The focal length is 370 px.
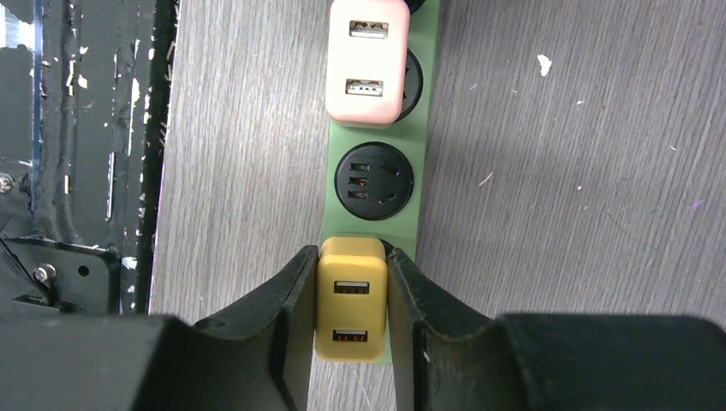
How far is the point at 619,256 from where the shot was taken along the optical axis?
20.4 cm

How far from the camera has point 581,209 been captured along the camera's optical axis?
20.0 centimetres

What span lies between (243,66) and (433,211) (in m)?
0.127

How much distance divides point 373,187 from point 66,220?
178 millimetres

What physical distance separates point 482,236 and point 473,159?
43 mm

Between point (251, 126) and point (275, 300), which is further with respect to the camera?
point (251, 126)

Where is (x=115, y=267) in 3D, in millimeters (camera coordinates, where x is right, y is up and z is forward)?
(-140, -33, 211)

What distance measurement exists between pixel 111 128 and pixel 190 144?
0.044 m

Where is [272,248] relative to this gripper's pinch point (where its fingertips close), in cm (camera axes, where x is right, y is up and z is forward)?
(-4.6, -0.4, 6.0)

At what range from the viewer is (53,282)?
20.8 cm

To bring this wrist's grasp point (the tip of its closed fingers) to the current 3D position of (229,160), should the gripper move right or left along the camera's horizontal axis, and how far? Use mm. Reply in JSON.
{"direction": "left", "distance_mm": 67}

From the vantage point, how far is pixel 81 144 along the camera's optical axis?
0.202 m

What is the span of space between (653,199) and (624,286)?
0.050 metres

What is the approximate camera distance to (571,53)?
18.7 cm

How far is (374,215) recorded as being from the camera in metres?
0.173

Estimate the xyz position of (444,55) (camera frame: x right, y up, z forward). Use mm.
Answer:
(44, 80, 190)

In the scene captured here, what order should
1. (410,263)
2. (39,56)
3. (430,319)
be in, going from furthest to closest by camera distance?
(39,56), (410,263), (430,319)

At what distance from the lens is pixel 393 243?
0.177 metres

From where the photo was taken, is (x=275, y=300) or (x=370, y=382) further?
(x=370, y=382)

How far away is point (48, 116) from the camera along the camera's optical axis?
0.199 metres

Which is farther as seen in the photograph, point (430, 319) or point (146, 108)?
point (146, 108)

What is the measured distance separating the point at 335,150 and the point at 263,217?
0.064 m

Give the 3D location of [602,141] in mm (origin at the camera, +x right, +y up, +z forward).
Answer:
(129, 36, 194)

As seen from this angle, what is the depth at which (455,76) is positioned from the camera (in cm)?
19.1

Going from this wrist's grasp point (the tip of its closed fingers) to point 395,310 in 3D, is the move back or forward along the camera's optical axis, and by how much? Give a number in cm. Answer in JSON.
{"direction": "back", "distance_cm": 4.7}

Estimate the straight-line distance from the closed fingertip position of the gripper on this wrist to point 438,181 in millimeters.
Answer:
77

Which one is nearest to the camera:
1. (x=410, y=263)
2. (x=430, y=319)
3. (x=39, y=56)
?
(x=430, y=319)
